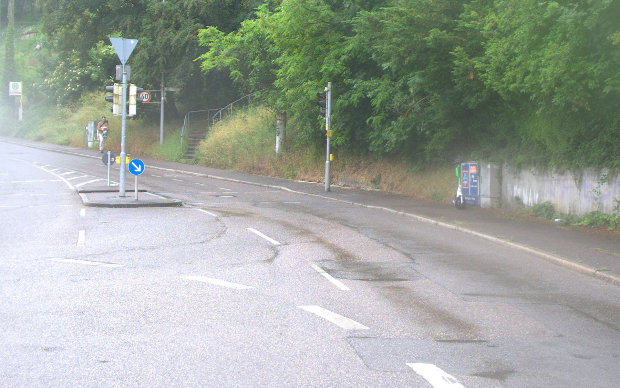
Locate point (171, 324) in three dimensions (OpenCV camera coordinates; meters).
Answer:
(-1.28, 1.26, 10.45)

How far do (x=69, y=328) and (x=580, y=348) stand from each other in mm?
4595

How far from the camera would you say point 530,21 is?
20.8 meters

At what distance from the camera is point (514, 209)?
26.3 m

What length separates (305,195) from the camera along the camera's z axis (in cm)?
3257

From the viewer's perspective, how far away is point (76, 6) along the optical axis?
173 feet

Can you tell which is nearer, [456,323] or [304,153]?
[456,323]

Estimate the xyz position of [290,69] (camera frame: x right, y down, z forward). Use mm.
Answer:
(-654, -4435, 41075)

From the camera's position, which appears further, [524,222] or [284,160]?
[284,160]

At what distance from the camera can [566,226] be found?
21227 mm

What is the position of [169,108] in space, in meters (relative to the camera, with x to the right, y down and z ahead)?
(-7.36, -4.30, 58.65)

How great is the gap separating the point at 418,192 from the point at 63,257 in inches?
688

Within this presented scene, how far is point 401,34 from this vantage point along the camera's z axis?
86.2 ft

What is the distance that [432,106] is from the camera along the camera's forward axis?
3098 centimetres

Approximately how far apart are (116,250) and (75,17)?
3699cm

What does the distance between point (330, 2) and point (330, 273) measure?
70.1 ft

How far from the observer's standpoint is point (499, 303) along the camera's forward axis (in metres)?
12.1

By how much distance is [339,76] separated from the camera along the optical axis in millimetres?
34652

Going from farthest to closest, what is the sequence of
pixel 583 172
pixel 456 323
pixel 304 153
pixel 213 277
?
pixel 304 153, pixel 583 172, pixel 213 277, pixel 456 323

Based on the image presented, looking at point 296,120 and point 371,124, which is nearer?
point 371,124

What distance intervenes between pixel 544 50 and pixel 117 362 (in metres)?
13.9

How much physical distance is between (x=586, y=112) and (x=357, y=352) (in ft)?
38.6

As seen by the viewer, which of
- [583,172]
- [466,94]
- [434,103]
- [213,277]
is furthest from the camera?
[434,103]
